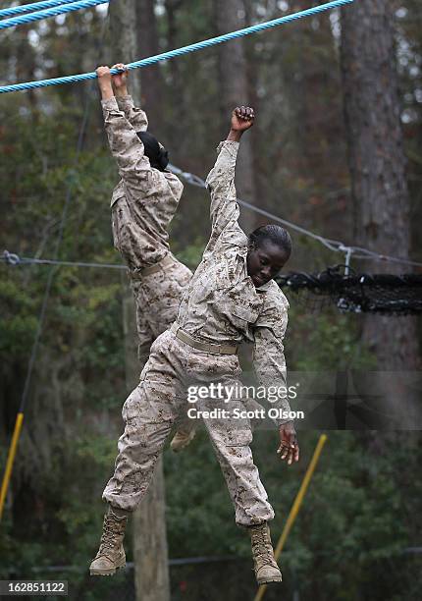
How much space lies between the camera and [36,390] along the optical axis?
2070cm

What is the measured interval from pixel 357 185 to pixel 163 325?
11.2 m

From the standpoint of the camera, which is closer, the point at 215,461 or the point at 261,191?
the point at 215,461

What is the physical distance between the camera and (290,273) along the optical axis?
45.4 feet

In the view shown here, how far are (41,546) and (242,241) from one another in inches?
451

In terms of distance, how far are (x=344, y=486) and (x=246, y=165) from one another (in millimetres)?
6746

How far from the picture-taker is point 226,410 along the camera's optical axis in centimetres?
957

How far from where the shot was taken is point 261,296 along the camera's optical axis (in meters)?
9.48

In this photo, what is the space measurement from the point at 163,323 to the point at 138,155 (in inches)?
45.8

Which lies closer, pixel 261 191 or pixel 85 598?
pixel 85 598

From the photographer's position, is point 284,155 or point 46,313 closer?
point 46,313

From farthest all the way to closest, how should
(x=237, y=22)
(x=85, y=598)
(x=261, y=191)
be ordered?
1. (x=261, y=191)
2. (x=237, y=22)
3. (x=85, y=598)

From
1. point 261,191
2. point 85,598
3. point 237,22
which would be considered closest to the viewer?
point 85,598

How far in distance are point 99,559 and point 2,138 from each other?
13592 millimetres

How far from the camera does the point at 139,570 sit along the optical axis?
16797 millimetres

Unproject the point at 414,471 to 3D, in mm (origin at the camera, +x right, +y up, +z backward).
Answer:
(2115, -1778, -21422)

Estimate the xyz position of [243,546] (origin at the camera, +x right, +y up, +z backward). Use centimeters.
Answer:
(32, -243, -2039)

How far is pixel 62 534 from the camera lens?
2134 cm

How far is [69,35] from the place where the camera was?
3222 centimetres

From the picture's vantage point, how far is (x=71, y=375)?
21312mm

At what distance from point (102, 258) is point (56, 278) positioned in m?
0.49

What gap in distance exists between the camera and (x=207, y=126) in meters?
39.0

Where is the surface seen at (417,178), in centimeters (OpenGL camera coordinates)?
(275, 163, -2750)
